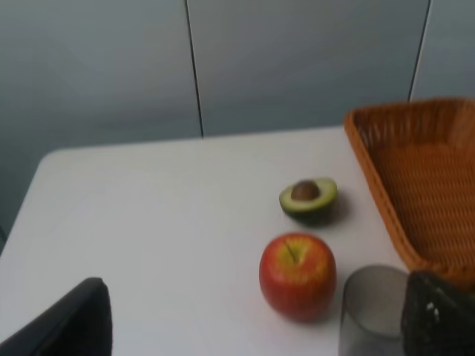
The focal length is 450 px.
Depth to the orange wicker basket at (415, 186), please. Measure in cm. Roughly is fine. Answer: From the viewpoint of this photo, the orange wicker basket at (415, 186) is 58 centimeters away.
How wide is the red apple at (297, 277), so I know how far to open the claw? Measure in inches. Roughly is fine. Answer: Width-wise, the red apple at (297, 277) comes in at 3 inches.
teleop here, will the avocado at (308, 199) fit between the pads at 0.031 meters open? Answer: No
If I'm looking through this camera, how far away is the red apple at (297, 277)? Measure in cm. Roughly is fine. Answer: The red apple at (297, 277) has a depth from the camera of 43 centimeters.
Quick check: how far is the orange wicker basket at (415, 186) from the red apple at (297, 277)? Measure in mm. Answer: Taking depth into account, the orange wicker basket at (415, 186) and the red apple at (297, 277) are 247 millimeters apart.
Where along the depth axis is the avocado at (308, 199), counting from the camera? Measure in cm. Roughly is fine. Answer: From the viewpoint of this photo, the avocado at (308, 199) is 54 centimeters away.
